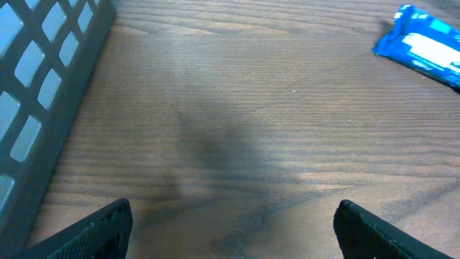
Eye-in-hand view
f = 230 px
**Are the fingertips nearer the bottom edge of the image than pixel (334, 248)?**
no

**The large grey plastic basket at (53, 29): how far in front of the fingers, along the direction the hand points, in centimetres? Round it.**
9 centimetres

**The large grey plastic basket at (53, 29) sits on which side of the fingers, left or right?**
left

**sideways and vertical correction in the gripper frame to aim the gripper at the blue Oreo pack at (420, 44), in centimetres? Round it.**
right by 20 centimetres and up by 5 centimetres

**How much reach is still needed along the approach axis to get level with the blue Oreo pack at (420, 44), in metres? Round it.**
0.19 metres

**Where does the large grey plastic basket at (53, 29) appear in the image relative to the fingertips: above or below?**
above

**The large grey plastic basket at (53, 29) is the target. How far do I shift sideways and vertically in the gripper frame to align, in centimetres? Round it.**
left by 11 centimetres and up by 6 centimetres

